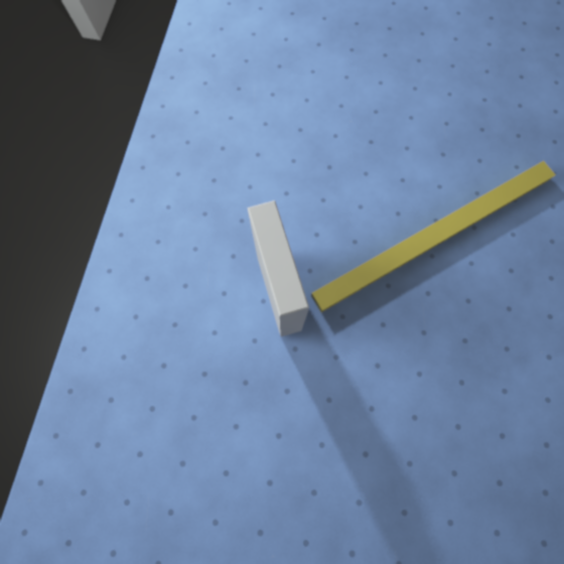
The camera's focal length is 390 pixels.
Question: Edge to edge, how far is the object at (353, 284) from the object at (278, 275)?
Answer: 16 millimeters

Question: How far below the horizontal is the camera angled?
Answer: 75°

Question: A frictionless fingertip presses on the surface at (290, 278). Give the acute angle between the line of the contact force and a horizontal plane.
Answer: 90°

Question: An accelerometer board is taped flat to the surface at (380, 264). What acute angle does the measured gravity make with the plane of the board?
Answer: 90°

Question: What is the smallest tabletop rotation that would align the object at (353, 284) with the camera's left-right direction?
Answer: 30°

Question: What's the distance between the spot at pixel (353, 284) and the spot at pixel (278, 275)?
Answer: 107 millimeters

